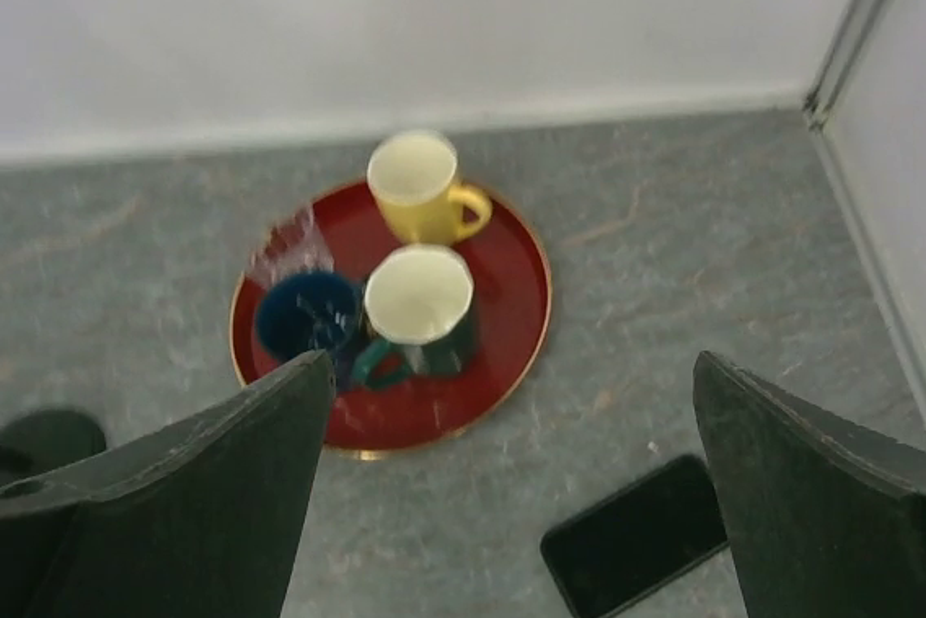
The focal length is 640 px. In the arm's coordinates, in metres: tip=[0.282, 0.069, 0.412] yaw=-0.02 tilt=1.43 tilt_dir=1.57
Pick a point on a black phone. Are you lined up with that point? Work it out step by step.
Black phone: pixel (657, 527)
Where the gripper would land if lowered vertically: (554, 578)
Gap right in the picture ≈ 0.081 m
Gap up in the picture ≈ 0.036 m
Picture right, in the arm's axes = (cos(yaw), sin(yaw)) = (cos(-0.02), sin(-0.02)) = (1.000, -0.020)
Picture up, in the arm's axes = (-sin(yaw), cos(yaw)) = (0.020, 1.000)
Move = gap right × picture right + gap up × picture up = 0.081 × (1.000, -0.020) + 0.036 × (0.020, 1.000) = (0.082, 0.034) m
Target = tip + move = (0.282, 0.069) + (0.082, 0.034) = (0.364, 0.103) m
Length of the move = √(0.082² + 0.034²) = 0.089 m
Lined up (within 0.02 m)? 0.089 ≥ 0.02, so no
